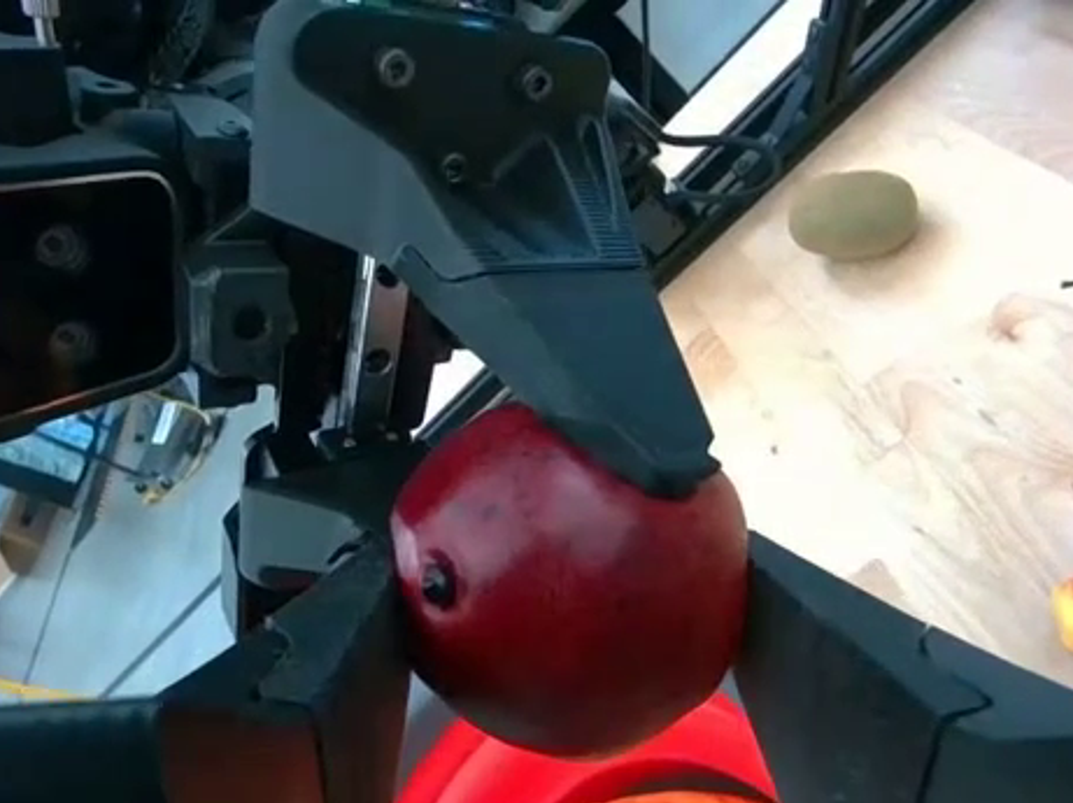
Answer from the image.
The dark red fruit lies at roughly 8.2 cm from the camera.
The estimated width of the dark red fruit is 4.4 cm.
